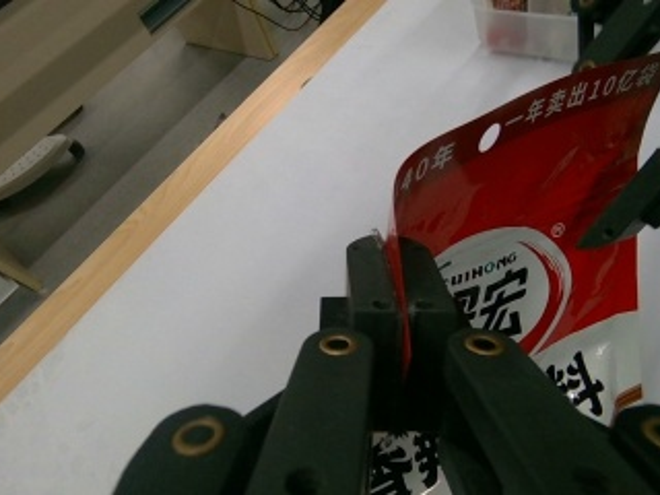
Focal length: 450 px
If you measured straight from the packet seen at (522, 248) to the surface at (217, 46) with a ruler, what would you get in centimeters? 202.4 cm.
Range to the packet seen at (522, 248) in centimeters? 14.1 cm.
the depth at the surface at (448, 199) in centimeters? 11.6 cm.
Camera distance of the surface at (163, 335) in centimeters? 37.1 cm.
how far is it the surface at (110, 71) to the surface at (163, 335)
Report lengths in centimeters. 124.9 cm.
Is the surface at (110, 178) set back farther from the camera than the surface at (217, 46)? Return a boolean. False
Report the depth value at the surface at (110, 71). Report lengths in centimeters. 133.8 cm.
The surface at (623, 44) and the surface at (46, 36): distance in centimeters? 143.4 cm.
